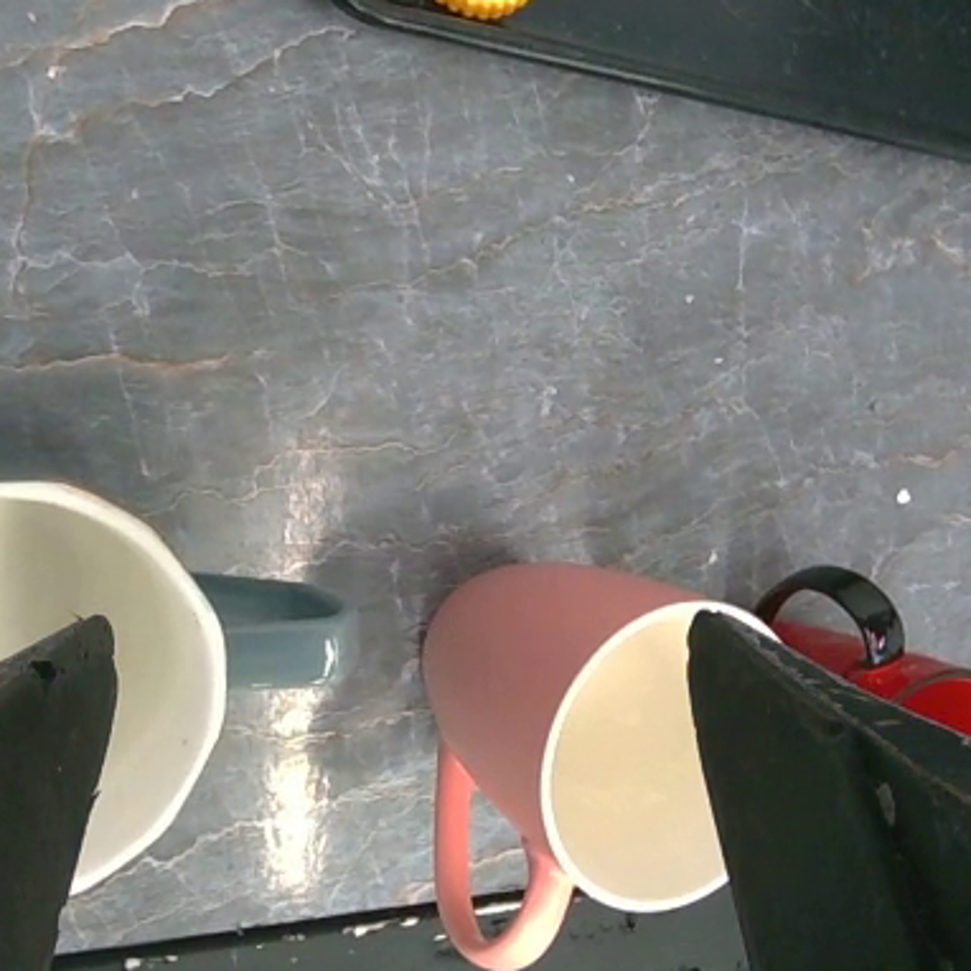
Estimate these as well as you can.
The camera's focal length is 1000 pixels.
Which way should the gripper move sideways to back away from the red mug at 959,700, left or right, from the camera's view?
Left
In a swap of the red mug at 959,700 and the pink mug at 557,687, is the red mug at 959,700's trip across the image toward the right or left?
Left
